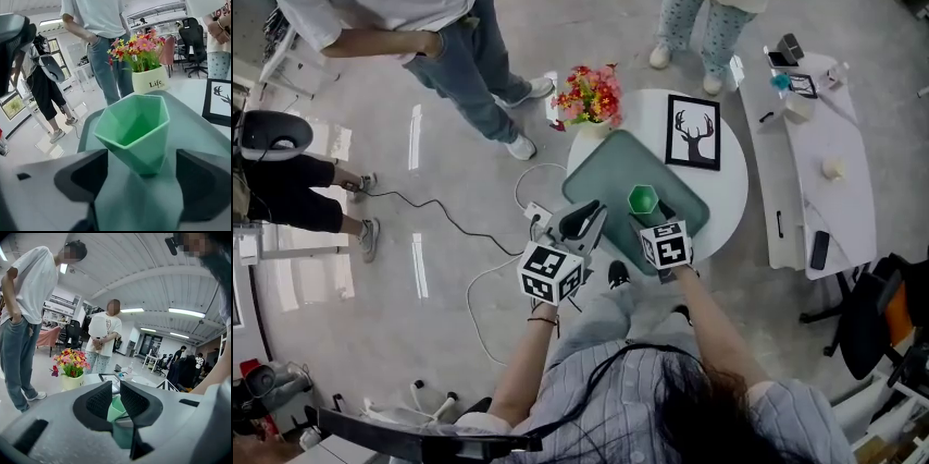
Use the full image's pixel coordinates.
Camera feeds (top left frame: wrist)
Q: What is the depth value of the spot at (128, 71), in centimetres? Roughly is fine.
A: Its depth is about 73 centimetres.
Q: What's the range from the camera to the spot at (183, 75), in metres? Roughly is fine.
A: Close to 1.63 metres.
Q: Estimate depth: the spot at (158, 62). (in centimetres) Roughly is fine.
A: About 24 centimetres.
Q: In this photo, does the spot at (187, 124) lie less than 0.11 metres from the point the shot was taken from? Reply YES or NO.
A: NO
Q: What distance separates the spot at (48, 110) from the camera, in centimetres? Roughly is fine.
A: It's roughly 131 centimetres from the lens.
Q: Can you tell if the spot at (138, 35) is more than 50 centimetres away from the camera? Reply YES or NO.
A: NO
